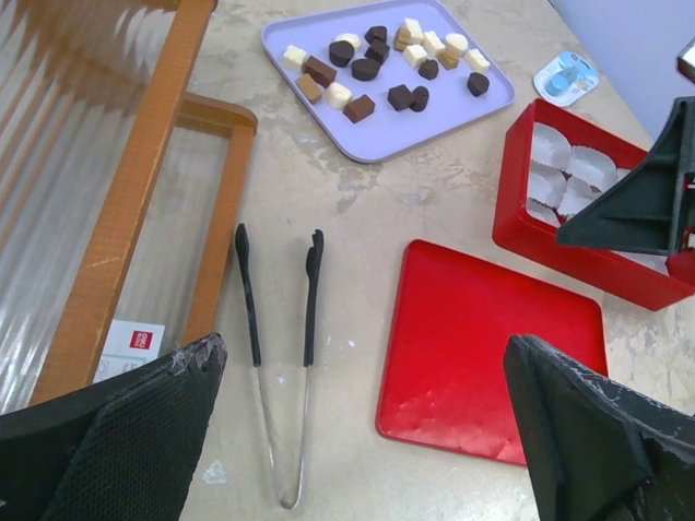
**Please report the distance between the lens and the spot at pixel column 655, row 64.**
72.0 centimeters

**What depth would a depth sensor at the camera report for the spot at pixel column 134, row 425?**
9.9 centimeters

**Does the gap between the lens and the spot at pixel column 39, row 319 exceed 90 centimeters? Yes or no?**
No

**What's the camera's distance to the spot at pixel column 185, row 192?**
45.7 centimeters

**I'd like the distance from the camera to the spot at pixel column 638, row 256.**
55.1 centimeters

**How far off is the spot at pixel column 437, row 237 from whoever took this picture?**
51.2 centimeters

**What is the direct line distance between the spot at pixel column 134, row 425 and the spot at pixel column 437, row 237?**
44.1 centimeters

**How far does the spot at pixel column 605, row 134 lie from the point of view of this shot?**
59.0 centimeters

